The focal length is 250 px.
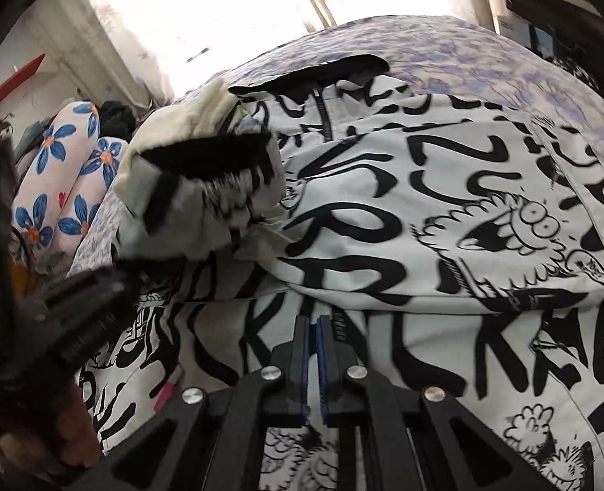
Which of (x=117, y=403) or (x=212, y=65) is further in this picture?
(x=212, y=65)

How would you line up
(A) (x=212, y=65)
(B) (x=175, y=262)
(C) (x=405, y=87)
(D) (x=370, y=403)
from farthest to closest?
(A) (x=212, y=65) → (C) (x=405, y=87) → (B) (x=175, y=262) → (D) (x=370, y=403)

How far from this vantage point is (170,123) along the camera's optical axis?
45.2cm

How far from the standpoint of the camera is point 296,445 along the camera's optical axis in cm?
13.2

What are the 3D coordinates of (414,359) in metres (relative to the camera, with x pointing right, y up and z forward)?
(0.066, -0.068, 0.128)

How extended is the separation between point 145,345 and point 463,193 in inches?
13.89

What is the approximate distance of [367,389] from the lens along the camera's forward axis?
65 millimetres

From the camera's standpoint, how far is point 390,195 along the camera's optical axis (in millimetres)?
196

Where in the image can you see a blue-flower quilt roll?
(63, 180)

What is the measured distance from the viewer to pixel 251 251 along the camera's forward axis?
224mm

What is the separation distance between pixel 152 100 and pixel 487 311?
1657mm

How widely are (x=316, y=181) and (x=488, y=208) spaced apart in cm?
15.7

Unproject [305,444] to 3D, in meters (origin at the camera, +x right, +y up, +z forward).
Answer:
(0.001, -0.134, 0.132)

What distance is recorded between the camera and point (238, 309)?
20.7 cm

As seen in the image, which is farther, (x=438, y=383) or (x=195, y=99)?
(x=195, y=99)

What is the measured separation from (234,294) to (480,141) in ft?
0.959

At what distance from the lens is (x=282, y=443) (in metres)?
0.134

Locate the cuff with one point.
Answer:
(212, 180)

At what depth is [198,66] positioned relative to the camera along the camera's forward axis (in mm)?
1070
